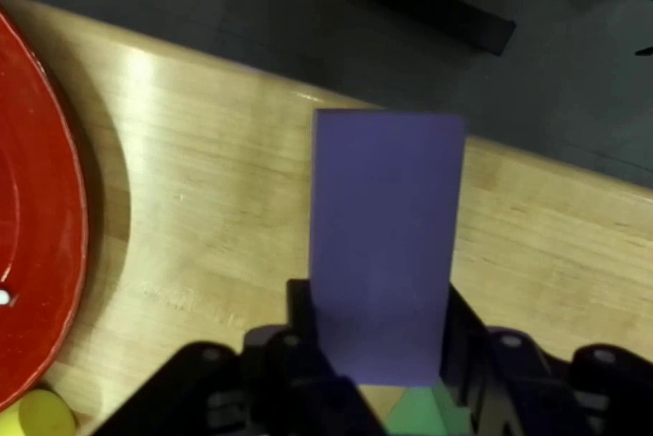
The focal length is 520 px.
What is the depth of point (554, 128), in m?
1.173
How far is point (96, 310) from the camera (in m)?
0.285
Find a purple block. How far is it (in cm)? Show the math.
Position in the image: (388, 155)
Edges: (377, 384), (391, 112)
Span in pixels = √((391 − 377)² + (384 − 112)²) = 272 px
Real span ≈ 7.3 cm
Distance = focal length × real span / span in pixels = 520 × 7.3 / 272 = 14.0 cm
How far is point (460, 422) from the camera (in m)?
0.213
